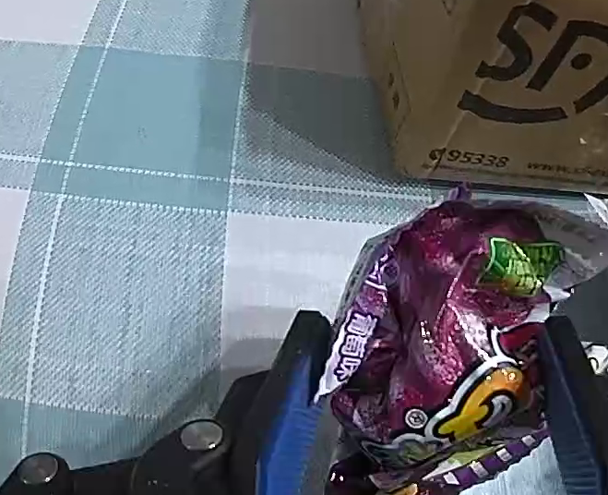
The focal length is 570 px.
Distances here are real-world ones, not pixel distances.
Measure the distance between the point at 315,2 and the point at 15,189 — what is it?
164mm

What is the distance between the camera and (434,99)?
0.174 m

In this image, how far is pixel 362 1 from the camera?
0.250 m

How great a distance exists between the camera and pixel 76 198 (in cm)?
19.2

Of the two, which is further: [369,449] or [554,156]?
[554,156]

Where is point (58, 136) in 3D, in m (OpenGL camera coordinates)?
(-0.096, 0.039, -0.202)

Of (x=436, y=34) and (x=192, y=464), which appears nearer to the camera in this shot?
(x=192, y=464)

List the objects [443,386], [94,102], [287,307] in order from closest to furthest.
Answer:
[443,386] → [287,307] → [94,102]

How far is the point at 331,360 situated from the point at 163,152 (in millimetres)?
126

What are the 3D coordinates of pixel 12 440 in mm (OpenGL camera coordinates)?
(-92, -60, -152)

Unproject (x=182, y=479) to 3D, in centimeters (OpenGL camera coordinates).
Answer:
(-1.9, -3.3, -7.5)

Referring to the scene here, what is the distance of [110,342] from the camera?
0.172m

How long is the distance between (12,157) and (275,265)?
0.109m

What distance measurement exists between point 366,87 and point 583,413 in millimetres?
184

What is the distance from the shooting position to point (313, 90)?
0.759 feet

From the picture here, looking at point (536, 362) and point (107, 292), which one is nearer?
point (536, 362)

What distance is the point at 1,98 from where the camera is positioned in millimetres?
205

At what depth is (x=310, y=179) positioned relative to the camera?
211mm

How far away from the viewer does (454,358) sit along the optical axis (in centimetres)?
10.3

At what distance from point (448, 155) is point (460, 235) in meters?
0.095

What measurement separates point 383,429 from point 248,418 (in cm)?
3.4

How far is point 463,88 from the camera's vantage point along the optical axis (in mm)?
165

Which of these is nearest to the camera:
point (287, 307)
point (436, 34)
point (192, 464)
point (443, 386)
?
point (192, 464)
